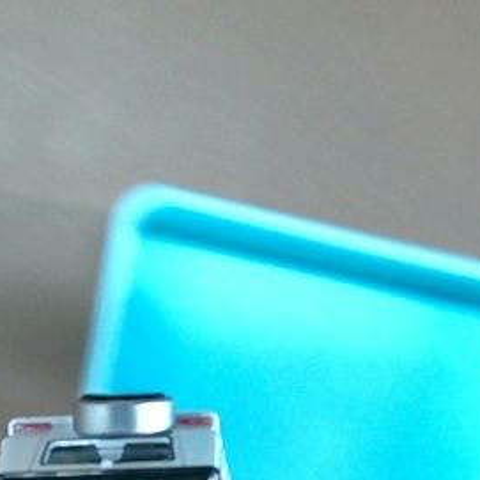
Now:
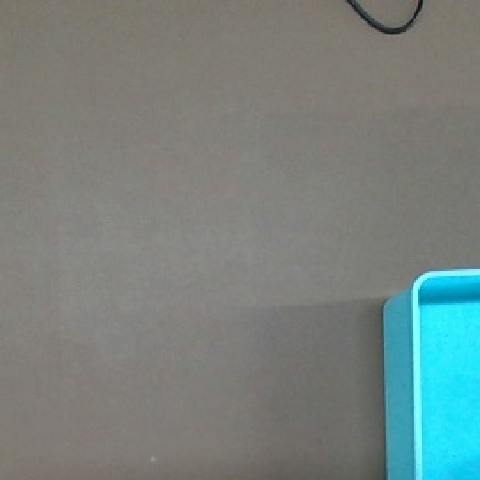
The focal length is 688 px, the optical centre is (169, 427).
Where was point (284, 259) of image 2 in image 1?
out of view
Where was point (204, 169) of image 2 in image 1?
out of view
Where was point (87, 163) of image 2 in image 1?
out of view
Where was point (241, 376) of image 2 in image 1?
out of view
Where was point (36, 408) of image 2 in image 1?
out of view
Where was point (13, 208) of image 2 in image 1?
out of view
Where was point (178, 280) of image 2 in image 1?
out of view
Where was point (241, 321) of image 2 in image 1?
out of view
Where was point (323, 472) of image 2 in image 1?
out of view
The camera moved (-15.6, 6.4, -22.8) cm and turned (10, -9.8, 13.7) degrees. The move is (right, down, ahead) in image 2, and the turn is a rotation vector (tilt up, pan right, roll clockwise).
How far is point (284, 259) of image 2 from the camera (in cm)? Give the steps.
Match in image 1: out of view, so can't triangulate
Depth by eye ≈ 56.1 cm
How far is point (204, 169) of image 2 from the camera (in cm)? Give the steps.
Match in image 1: out of view, so can't triangulate
Depth by eye ≈ 55.4 cm
